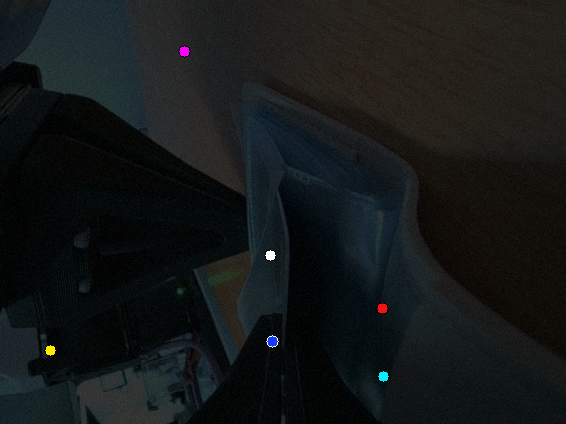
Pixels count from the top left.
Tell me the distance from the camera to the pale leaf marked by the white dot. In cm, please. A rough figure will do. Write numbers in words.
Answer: Ten centimetres
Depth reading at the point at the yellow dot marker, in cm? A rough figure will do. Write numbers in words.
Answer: Twenty-nine centimetres
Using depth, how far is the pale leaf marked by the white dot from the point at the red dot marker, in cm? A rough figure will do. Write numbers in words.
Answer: Four centimetres
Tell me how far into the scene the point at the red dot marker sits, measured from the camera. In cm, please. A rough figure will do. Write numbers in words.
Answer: Seven centimetres
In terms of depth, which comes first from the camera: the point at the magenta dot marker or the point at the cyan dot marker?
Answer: The point at the cyan dot marker
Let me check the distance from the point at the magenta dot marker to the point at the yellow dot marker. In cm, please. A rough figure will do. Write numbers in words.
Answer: Twenty-seven centimetres
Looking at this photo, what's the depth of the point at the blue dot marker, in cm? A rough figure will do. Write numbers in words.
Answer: Eight centimetres
